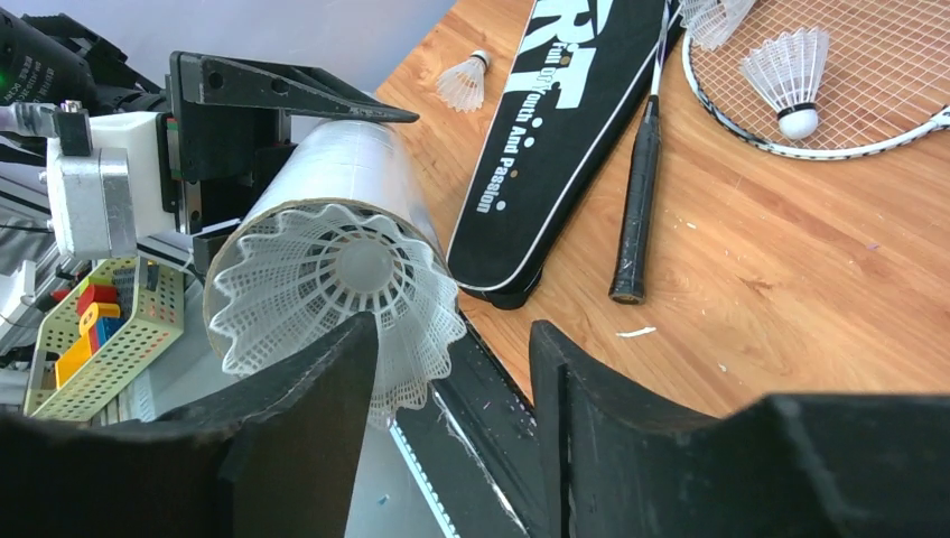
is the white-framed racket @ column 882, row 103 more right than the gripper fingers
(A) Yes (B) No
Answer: A
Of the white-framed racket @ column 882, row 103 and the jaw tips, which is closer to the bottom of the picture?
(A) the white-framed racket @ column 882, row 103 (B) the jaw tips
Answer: B
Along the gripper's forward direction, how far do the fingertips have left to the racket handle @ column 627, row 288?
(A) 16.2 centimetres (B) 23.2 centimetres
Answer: A
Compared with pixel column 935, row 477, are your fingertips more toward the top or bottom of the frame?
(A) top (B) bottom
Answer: A
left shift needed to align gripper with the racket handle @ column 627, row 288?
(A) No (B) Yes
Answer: A
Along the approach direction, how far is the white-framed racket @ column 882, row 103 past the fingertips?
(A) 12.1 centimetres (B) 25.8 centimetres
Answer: B
